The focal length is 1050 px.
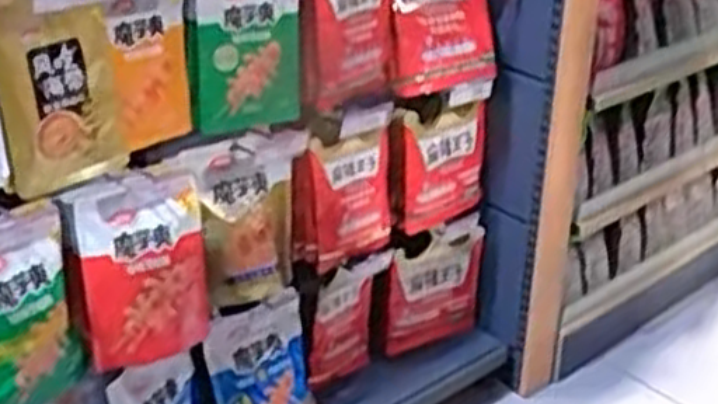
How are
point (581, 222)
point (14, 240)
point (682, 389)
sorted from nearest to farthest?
1. point (14, 240)
2. point (581, 222)
3. point (682, 389)

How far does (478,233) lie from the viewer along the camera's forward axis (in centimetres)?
204.7

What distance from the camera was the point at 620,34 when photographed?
2040mm

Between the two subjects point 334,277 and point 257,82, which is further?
point 334,277

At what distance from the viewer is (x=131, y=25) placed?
146.9 centimetres

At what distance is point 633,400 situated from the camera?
218.2 centimetres

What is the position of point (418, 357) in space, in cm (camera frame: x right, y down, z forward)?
(12.0, 31.1, 211.0)

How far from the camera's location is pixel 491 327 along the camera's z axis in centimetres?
213.7

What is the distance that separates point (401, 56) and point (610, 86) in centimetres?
38.0

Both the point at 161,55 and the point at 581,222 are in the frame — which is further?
the point at 581,222

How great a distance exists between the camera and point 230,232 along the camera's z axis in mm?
1718

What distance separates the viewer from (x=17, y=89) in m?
1.369

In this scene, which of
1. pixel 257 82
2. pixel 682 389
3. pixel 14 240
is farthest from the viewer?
pixel 682 389

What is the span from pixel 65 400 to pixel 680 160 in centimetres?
139.1

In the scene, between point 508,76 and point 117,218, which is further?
point 508,76

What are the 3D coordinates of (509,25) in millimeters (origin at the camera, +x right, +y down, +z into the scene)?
(273, -319, 1881)

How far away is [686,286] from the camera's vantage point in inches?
97.63

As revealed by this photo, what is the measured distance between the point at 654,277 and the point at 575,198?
1.453ft

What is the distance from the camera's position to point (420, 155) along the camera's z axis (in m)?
1.880

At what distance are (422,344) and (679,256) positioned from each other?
0.735 meters

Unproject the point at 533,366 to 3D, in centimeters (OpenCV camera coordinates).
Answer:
(35.5, 33.5, 212.3)

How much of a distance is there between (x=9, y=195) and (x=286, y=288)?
0.511m

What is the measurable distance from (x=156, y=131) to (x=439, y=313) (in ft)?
2.524
